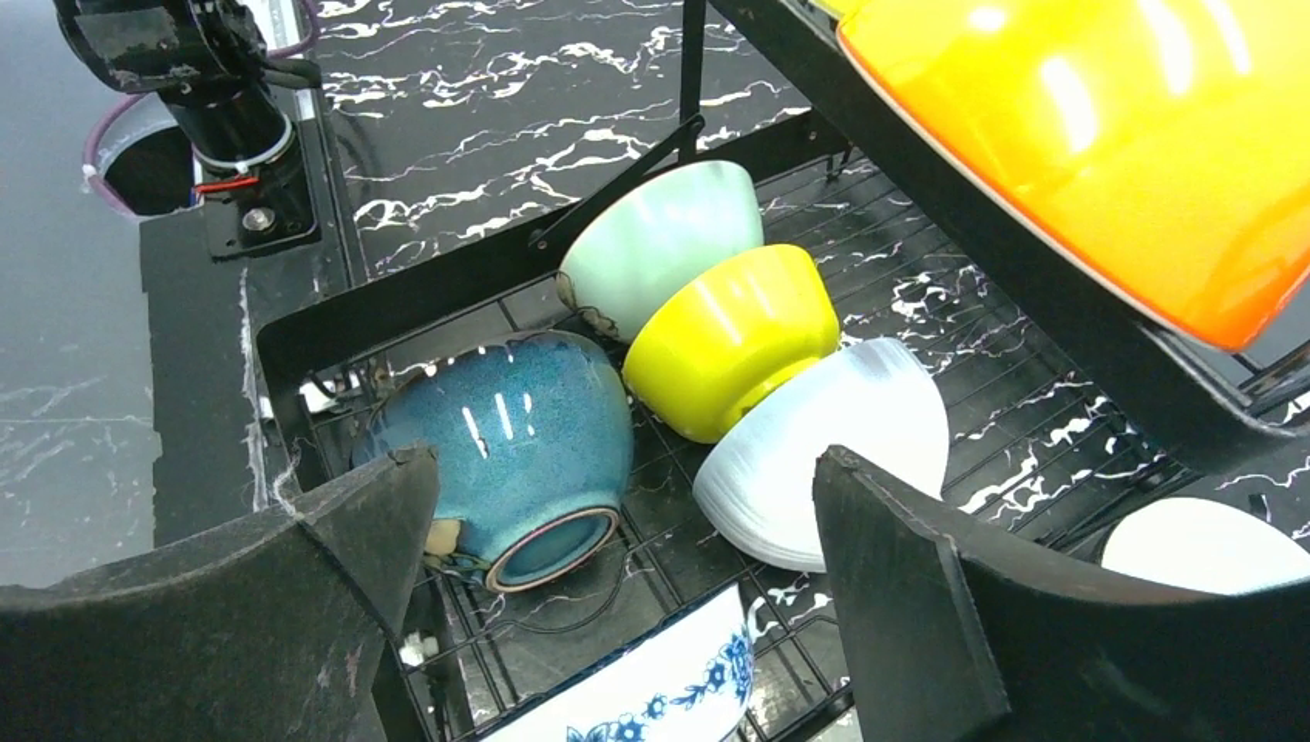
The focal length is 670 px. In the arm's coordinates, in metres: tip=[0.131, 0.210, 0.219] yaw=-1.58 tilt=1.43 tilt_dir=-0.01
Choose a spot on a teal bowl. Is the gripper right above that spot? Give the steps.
Teal bowl: at (685, 223)
Spot straight below the gripper: (635, 639)
Error right in the image: about 0.026 m
Error up in the image: about 0.161 m
Image right, in the arm's axes = (cos(yaw), sin(yaw)) = (cos(-1.58), sin(-1.58)) = (-0.009, -1.000)
Image up, in the arm's axes = (-sin(yaw), cos(yaw)) = (1.000, -0.009)
Move = error right * image right + error up * image up = 0.026 * (-0.009, -1.000) + 0.161 * (1.000, -0.009) = (0.161, -0.027) m
Target = tip + move = (0.131, 0.210) + (0.161, -0.027) = (0.292, 0.183) m
Length of the move = sqrt(0.161^2 + (-0.027)^2) = 0.163 m
Lined up (within 0.02 m)? 0.163 >= 0.02, so no
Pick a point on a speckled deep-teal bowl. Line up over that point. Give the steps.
Speckled deep-teal bowl: at (521, 413)
Spot straight below the gripper: (635, 639)
Error right in the image: about -0.041 m
Error up in the image: about 0.057 m
Image right, in the arm's axes = (cos(yaw), sin(yaw)) = (cos(-1.58), sin(-1.58)) = (-0.009, -1.000)
Image up, in the arm's axes = (-sin(yaw), cos(yaw)) = (1.000, -0.009)
Move = error right * image right + error up * image up = -0.041 * (-0.009, -1.000) + 0.057 * (1.000, -0.009) = (0.057, 0.040) m
Target = tip + move = (0.131, 0.210) + (0.057, 0.040) = (0.188, 0.250) m
Length of the move = sqrt(0.057^2 + 0.040^2) = 0.070 m
Lined up before moving (within 0.02 m)? 0.070 >= 0.02, so no
